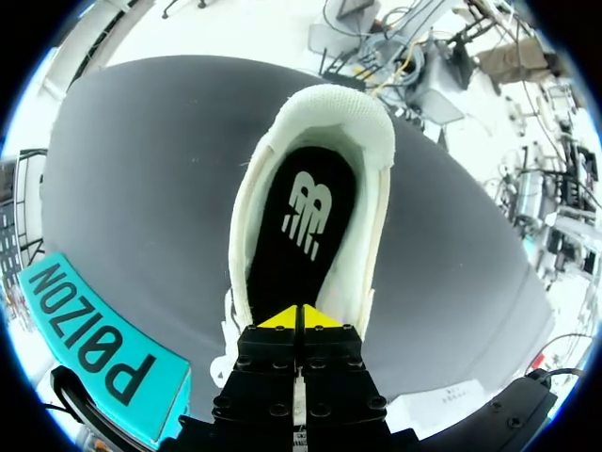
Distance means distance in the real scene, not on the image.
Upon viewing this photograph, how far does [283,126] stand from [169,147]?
153 millimetres

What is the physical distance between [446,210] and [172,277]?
12.58 inches

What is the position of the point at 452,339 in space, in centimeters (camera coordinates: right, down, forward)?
(25.9, 18.6, 22.8)

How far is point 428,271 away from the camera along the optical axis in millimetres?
195

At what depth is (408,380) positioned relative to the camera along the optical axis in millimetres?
245

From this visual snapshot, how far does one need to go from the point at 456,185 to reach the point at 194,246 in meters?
0.297

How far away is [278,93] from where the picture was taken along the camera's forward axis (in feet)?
0.502

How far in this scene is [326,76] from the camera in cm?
68.8

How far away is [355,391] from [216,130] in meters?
0.210

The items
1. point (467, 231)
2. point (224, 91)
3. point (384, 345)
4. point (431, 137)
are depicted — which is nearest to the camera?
point (224, 91)

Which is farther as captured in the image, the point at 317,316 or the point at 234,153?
the point at 234,153

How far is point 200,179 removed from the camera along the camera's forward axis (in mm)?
167

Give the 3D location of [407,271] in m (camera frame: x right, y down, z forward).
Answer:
(0.117, 0.045, 0.194)

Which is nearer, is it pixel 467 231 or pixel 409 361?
pixel 467 231

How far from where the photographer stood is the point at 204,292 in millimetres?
192

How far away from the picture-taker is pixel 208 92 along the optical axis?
0.487 feet

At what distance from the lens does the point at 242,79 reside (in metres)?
0.148

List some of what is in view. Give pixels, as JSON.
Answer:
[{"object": "shoe", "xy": [369, 141]}, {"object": "black insole", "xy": [301, 240]}]
